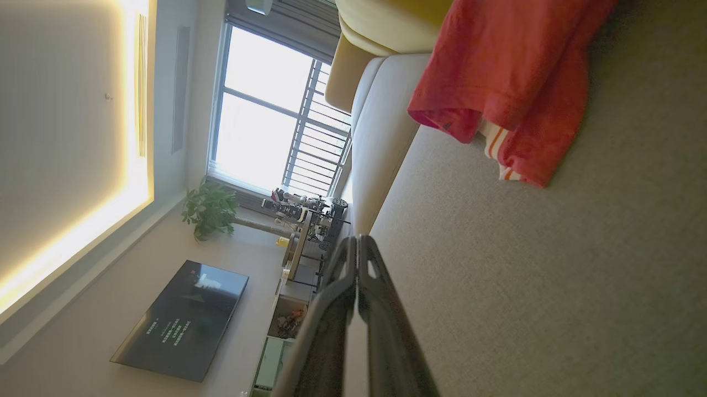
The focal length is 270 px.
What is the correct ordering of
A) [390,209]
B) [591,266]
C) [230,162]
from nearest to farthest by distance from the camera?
1. [591,266]
2. [390,209]
3. [230,162]

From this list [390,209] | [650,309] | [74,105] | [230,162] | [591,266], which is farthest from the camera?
[230,162]

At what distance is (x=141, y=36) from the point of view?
7.875 ft

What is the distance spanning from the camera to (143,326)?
2413mm

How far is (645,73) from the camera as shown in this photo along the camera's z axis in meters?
0.12

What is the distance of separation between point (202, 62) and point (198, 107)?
569mm

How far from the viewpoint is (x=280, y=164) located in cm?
435.2

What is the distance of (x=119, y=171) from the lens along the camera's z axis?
106.72 inches

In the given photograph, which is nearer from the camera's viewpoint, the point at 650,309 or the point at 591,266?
the point at 650,309

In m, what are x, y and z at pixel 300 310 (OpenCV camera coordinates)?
(-0.571, 0.953, 2.879)

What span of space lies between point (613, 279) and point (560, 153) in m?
0.08

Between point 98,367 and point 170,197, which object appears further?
point 170,197

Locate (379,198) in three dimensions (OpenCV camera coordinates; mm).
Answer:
(70, -61, 752)

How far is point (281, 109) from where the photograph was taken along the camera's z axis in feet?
12.87

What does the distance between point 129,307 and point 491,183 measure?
3.40 meters

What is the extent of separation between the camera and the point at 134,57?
2.44m

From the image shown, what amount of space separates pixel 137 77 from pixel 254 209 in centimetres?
219.9

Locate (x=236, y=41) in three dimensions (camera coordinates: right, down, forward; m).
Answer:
(-1.527, -2.341, 3.479)

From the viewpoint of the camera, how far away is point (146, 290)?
9.052 ft

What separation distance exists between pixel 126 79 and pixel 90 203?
3.926 ft

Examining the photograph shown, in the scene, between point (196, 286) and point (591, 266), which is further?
point (196, 286)

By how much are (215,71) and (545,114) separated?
419.8cm

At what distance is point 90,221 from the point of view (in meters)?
2.52
